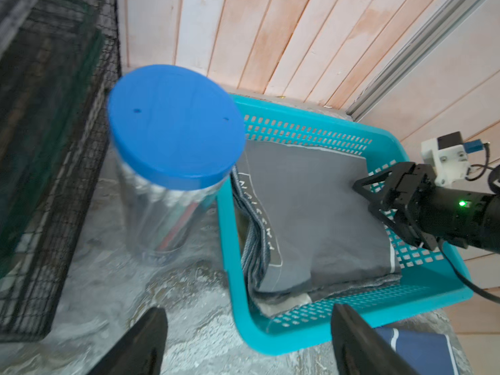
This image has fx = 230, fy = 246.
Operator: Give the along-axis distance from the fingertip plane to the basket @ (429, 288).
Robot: About 148 mm along the axis.
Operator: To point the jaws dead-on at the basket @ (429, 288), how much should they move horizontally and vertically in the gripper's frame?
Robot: Shift 243 mm to the right and 167 mm down.
